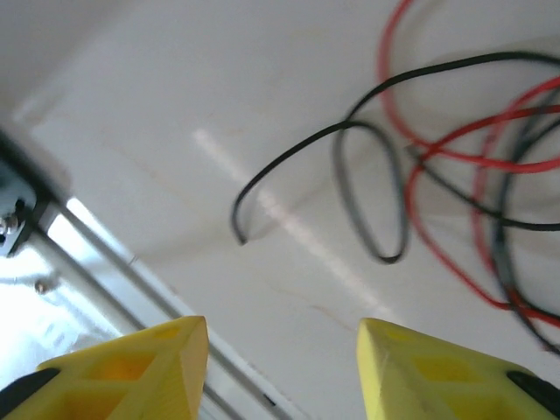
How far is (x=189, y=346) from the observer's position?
0.078 m

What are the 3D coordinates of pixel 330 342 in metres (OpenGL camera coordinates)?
(0.031, -0.078, -0.202)

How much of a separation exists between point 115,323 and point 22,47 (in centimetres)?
18.4

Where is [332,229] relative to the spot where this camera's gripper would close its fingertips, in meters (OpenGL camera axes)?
(0.027, 0.023, -0.089)

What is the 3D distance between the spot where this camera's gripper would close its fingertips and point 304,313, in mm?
112

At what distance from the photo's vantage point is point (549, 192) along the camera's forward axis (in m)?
0.152

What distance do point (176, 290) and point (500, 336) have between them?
186 mm

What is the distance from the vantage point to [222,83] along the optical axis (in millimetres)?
176

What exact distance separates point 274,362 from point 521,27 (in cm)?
21.4

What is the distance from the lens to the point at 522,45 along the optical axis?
140mm

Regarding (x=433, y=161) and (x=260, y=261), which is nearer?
(x=433, y=161)

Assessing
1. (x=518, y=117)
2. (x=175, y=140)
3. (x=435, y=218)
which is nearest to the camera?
(x=518, y=117)

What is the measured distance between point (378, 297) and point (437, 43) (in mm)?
126

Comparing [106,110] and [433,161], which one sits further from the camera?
[106,110]

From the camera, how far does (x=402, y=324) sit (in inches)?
7.38

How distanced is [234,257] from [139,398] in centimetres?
14.7

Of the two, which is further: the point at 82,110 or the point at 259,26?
the point at 82,110

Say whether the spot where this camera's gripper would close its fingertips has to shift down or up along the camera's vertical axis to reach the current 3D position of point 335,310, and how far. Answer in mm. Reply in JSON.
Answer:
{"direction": "down", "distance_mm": 23}

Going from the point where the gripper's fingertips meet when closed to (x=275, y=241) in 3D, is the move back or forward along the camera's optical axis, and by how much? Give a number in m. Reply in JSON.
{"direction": "forward", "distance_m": 0.099}

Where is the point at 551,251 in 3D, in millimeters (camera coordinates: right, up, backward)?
(127, -19, -158)

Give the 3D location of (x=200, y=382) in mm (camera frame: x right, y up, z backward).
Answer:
(-20, -45, -89)

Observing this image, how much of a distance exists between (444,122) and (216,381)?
210 millimetres

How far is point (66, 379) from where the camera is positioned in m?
0.061

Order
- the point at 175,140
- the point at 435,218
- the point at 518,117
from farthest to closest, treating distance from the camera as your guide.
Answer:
the point at 175,140 > the point at 435,218 > the point at 518,117

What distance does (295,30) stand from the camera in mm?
160

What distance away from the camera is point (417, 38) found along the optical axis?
0.149 metres

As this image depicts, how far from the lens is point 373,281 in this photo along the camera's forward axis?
0.607 ft
